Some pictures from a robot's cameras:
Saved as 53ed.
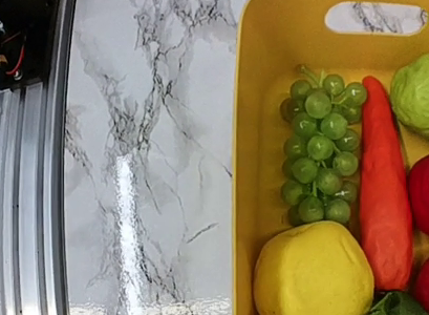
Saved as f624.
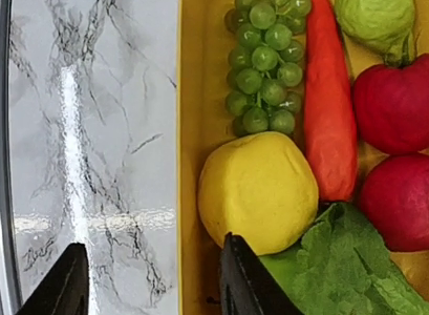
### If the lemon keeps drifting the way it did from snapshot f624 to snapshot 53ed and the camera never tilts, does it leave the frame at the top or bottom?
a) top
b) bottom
b

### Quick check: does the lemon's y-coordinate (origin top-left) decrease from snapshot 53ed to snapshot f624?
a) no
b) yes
b

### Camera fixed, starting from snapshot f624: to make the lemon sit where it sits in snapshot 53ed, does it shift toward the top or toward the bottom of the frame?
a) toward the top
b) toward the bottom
b

